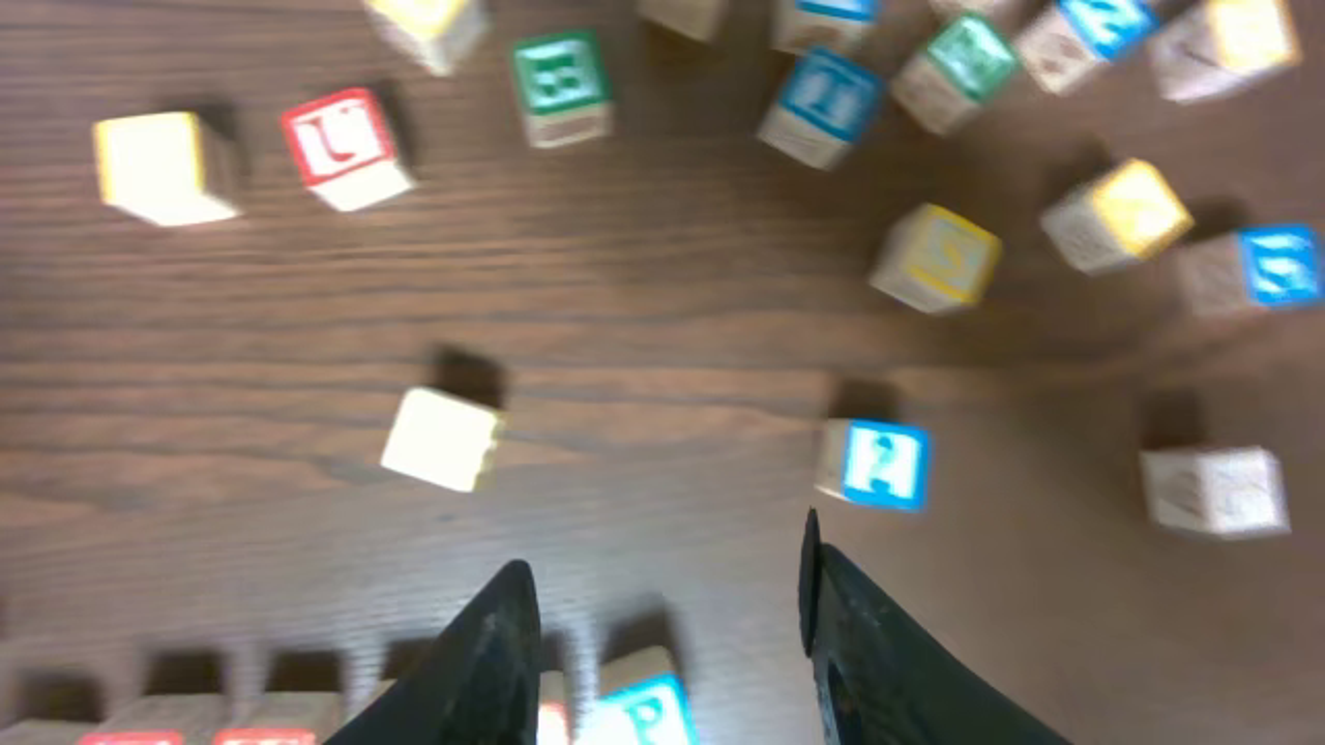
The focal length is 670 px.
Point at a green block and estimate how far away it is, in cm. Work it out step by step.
Position in the image: (560, 61)
Opposite edges: (515, 81), (600, 64)
Apparent span = sqrt((600 - 515)**2 + (81 - 64)**2) = 87 px
Real span ~ 3.2 cm
Distance from the camera = focal length * real span / apparent span = 670 * 3.2 / 87 = 24.6 cm
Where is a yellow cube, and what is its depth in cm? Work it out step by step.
Position in the image: (940, 251)
Opposite edges: (889, 238), (984, 285)
Apparent span = sqrt((984 - 889)**2 + (285 - 238)**2) = 106 px
Real span ~ 4.1 cm
Distance from the camera = focal length * real span / apparent span = 670 * 4.1 / 106 = 25.9 cm
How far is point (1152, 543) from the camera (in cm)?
28.6
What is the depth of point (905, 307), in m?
0.284
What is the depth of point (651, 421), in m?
0.270
